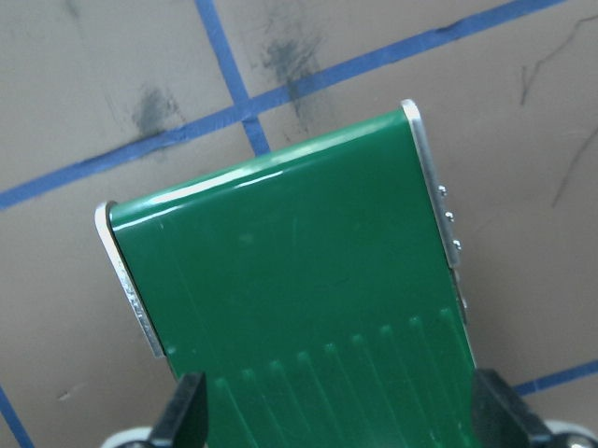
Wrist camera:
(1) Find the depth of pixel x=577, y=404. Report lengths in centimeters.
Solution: about 30.2 centimeters
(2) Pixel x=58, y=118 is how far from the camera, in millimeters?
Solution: about 267 millimeters
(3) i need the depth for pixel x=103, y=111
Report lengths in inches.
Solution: about 10.5 inches
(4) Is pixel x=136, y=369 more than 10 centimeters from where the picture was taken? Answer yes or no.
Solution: yes
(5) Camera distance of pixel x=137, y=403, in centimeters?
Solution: about 30.6 centimeters
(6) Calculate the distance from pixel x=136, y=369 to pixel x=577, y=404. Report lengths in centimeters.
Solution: about 31.0 centimeters
